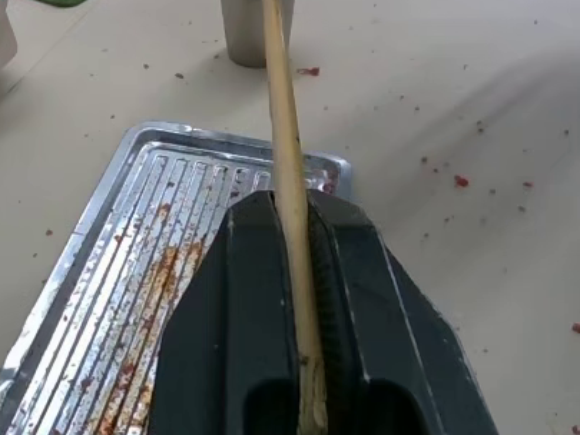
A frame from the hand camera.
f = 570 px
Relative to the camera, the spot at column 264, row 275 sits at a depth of 3 in.
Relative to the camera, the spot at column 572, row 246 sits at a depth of 12 in.
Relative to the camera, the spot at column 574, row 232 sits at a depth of 12 in.
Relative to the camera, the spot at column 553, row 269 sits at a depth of 12 in.
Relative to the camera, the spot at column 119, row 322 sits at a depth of 10 in.
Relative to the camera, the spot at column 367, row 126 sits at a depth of 14 in.
